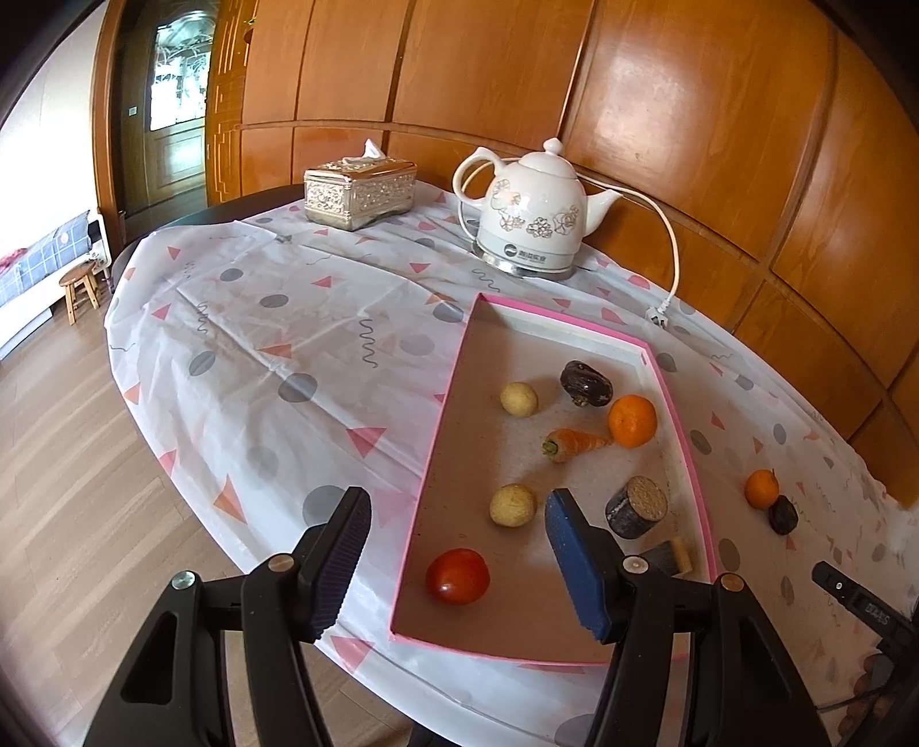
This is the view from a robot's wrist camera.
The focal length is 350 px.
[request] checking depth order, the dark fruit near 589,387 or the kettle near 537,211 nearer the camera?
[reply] The dark fruit.
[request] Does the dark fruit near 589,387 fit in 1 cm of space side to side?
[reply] No.
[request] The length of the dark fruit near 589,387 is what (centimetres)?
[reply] 4.4 cm.
